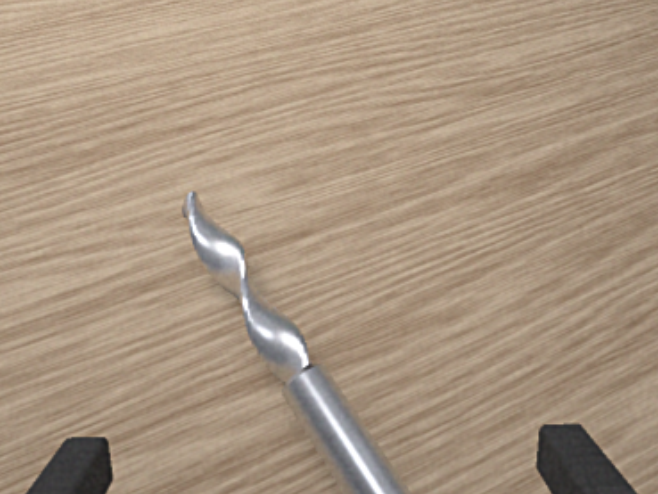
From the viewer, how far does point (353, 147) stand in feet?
0.565

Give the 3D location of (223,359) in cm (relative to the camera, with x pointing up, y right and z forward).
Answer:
(-2.9, -2.8, 13.2)

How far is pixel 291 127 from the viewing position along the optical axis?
0.175m

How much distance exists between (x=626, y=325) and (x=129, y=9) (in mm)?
215

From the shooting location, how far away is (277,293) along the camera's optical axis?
14.3cm

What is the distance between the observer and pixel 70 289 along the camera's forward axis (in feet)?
0.458

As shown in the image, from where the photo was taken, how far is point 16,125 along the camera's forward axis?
16.9 centimetres

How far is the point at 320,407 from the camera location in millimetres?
116

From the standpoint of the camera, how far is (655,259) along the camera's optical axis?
155 mm

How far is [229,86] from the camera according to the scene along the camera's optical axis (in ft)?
0.605

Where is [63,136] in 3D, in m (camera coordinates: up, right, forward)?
(0.038, -0.090, 0.168)

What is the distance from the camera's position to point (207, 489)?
0.117 meters

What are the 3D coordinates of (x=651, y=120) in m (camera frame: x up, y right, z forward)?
(0.047, 0.119, 0.187)
